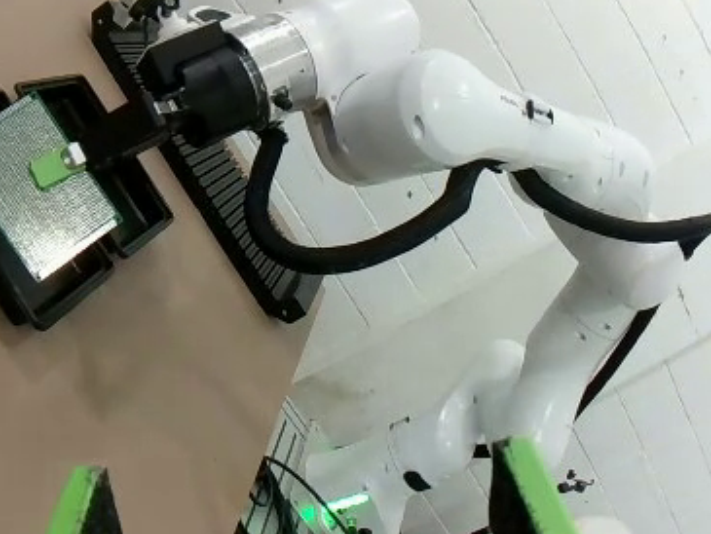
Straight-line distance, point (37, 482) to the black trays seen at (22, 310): 0.120 m.
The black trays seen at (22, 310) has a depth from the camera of 0.454 m.
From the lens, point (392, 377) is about 2.121 m away.
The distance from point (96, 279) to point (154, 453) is 0.149 m.
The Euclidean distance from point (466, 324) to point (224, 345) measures 1.378 m.
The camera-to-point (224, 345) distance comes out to 0.753 m.
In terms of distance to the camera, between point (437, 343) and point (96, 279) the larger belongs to point (437, 343).
